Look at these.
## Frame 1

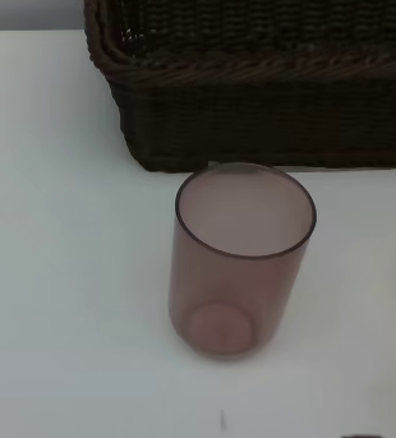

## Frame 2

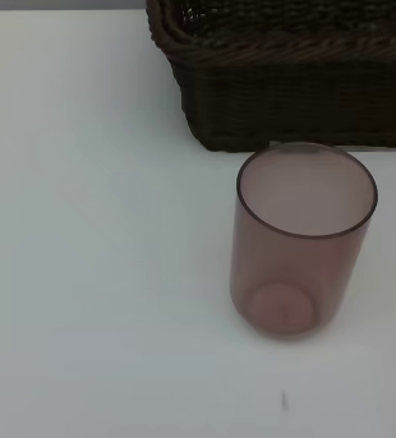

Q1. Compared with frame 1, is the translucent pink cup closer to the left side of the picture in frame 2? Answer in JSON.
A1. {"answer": "no"}

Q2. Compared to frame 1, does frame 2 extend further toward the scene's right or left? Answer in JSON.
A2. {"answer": "left"}

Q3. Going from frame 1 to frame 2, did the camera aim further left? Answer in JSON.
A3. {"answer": "yes"}

